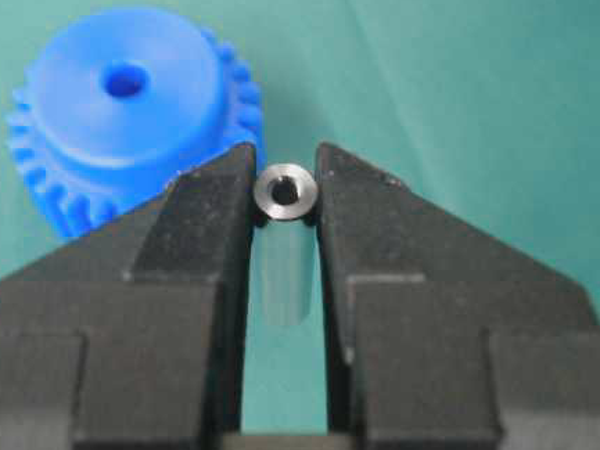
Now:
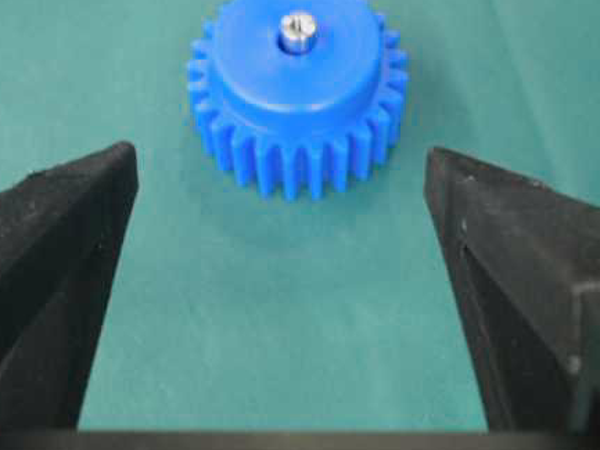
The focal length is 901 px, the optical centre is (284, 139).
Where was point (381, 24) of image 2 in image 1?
[228, 55]
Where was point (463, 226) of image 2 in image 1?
on the gripper
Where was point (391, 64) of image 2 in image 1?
[242, 99]
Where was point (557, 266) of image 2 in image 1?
on the gripper
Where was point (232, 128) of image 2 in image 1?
[59, 189]
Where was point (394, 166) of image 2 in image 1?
hidden
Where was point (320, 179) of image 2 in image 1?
hidden
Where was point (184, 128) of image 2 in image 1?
[19, 193]
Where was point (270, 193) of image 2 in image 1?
hidden
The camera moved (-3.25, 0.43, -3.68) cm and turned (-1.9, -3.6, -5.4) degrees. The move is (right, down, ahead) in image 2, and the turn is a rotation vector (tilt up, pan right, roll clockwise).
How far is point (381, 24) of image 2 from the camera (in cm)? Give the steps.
In image 1: (228, 55)
Lens distortion: small
Without the rotation = (228, 55) rotated by (1.9, 3.6, 5.4) degrees = (294, 23)
Parallax in x = 294 - 381 = -87 px
Pixels from centre = 294 - 284 = 10 px
Depth = (focal length * move right - pixels from centre * move ahead) / parallax = (901 * (-3.25) - 10 * (-3.68)) / (-87) = (-2928.25 - (-36.8)) / (-87) = -2891.45 / (-87) = 33.2 cm
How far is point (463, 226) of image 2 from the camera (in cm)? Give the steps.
In image 1: it moves with the camera, so can't triangulate
Depth by eye ~ 14.1 cm
